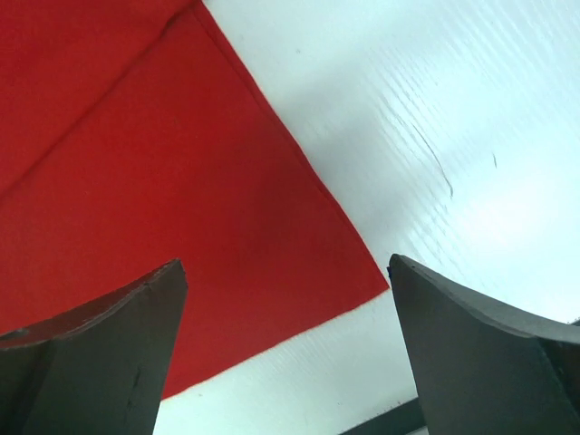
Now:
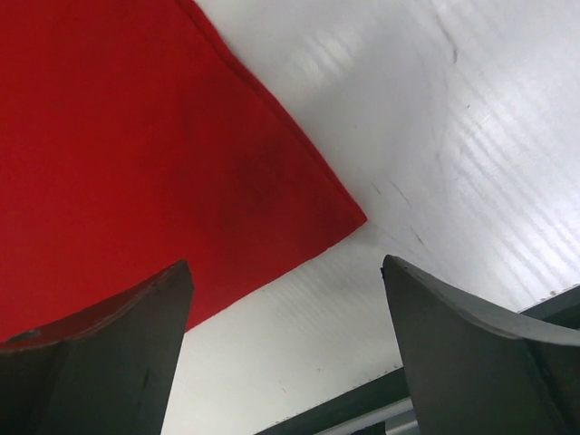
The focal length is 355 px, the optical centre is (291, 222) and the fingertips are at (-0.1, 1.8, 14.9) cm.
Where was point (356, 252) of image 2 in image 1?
[382, 313]
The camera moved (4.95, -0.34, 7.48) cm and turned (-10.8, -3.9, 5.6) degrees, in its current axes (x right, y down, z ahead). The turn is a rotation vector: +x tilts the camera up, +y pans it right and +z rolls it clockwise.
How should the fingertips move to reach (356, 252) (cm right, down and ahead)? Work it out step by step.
Same point in image 1: (382, 313)
Lens distortion: small
Corrected for the turn = (382, 313) rotated by (10.8, 3.9, -5.6) degrees = (411, 235)
Disparity in x = 411 − 356 = 55 px
Pixels from centre = 411 − 291 = 120 px
Depth = (focal length × move right − pixels from centre × move ahead) / disparity = (355 × 4.95 − 120 × 7.48) / 55 = (1757.25 − 897.6) / 55 = 859.65 / 55 = 15.6 cm
Right of the camera = (x − centre x) × depth / focal length = (356 − 291) × 15.6 / 355 = 2.9 cm
Down from the camera = (y − centre y) × depth / focal length = (252 − 222) × 15.6 / 355 = 1.3 cm
From the fingertips = (right, down, depth) − fingertips = (2.9, 1.3, 15.6) − (-0.1, 1.8, 14.9) = (3.0, -0.5, 0.7) cm
If I closed now, would that point be between the fingertips? maybe
